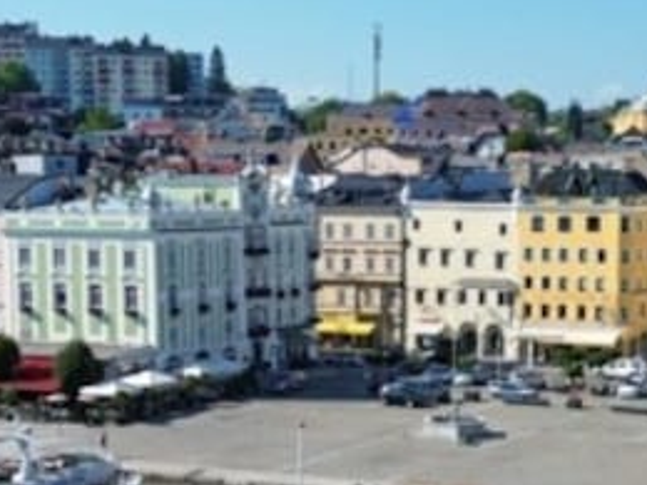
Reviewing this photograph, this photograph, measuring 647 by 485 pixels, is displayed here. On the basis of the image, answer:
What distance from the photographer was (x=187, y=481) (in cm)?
5720

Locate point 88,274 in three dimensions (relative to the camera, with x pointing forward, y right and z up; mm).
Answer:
(75038, -9997, -1396)

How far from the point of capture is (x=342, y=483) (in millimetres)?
56060

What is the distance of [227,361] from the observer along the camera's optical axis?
76.8 metres

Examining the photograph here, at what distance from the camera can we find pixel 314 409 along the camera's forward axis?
2807 inches

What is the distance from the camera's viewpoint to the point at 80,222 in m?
75.0

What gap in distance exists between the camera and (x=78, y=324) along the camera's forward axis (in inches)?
2965

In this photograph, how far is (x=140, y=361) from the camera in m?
72.6

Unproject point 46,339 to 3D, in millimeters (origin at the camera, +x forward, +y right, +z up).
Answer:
(75836, -11937, -4197)

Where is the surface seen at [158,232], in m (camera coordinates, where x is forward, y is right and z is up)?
(73.77, -6.91, 0.40)

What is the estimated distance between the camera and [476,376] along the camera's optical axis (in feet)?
257

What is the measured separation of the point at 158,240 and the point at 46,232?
218 inches

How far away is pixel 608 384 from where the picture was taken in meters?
75.5
